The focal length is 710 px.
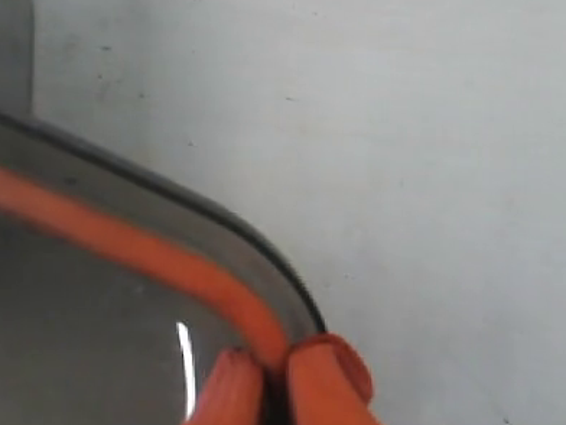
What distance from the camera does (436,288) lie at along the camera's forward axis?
0.26 m

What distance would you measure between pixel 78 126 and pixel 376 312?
138mm

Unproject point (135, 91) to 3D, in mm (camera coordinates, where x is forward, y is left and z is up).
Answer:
(283, 59, 48)

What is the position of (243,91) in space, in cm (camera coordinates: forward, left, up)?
(27.8, 1.6, 4.7)

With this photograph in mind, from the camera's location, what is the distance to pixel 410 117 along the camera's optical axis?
0.27 metres

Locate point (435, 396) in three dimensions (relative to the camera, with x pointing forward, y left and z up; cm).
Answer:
(26.1, -5.5, -6.7)

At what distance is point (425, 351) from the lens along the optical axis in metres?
0.26

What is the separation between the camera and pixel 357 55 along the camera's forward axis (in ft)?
0.90

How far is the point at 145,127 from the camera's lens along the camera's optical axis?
0.28 m

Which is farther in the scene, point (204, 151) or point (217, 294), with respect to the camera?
point (204, 151)

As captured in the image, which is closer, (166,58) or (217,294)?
(217,294)

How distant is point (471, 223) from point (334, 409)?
0.18 metres

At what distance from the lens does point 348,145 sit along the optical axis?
0.27 metres

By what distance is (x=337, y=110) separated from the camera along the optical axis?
273 millimetres

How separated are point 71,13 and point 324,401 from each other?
0.782 feet

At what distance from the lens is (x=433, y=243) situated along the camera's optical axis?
0.869 ft

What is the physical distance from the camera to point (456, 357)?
26.1 cm

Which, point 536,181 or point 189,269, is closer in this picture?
point 189,269

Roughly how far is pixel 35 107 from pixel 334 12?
12.6 centimetres

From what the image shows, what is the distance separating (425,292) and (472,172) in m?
0.05

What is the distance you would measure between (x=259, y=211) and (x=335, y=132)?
42mm
